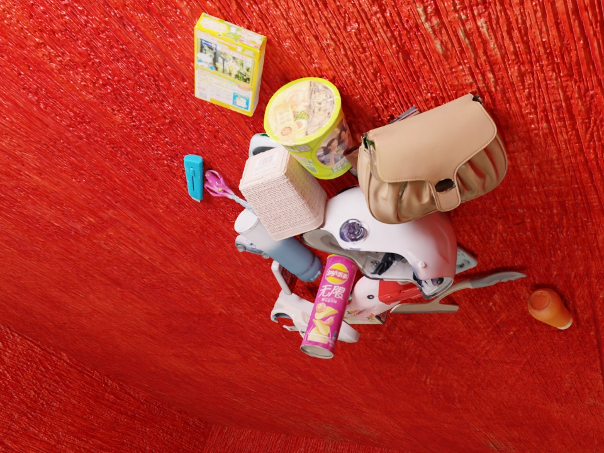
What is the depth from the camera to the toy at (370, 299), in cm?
126.7
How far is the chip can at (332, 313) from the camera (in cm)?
120.0
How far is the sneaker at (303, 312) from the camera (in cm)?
138.3
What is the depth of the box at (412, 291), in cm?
114.4
